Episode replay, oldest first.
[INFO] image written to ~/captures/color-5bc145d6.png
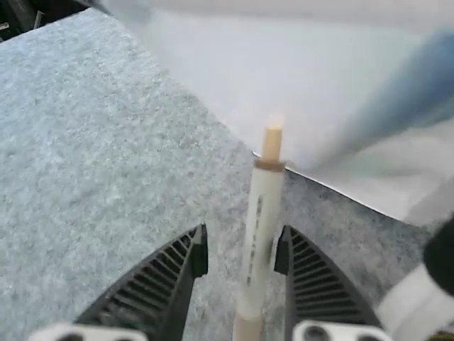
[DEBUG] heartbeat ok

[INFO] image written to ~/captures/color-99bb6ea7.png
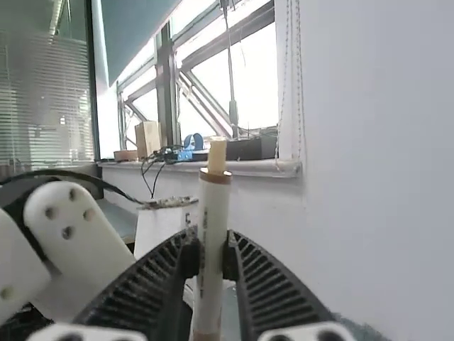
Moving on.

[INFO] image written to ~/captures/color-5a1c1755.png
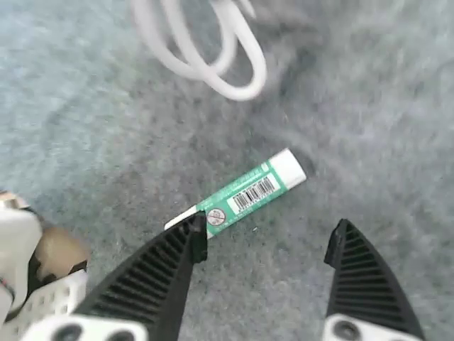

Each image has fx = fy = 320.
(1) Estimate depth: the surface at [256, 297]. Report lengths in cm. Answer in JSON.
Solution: {"value_cm": 18.6}
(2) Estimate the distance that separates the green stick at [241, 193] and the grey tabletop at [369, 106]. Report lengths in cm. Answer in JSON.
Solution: {"value_cm": 8.8}
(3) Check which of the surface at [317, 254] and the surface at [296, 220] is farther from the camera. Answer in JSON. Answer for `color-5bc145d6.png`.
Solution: {"value": "surface at [296, 220]"}
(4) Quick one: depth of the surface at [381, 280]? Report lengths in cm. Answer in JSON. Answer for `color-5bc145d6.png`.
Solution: {"value_cm": 18.6}
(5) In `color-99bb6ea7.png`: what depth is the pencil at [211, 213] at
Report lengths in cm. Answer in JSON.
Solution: {"value_cm": 11.8}
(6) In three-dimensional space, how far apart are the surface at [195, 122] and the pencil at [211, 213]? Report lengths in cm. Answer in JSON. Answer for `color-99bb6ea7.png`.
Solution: {"value_cm": 161.5}
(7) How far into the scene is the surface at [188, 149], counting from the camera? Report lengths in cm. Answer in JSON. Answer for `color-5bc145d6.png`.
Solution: {"value_cm": 25.4}
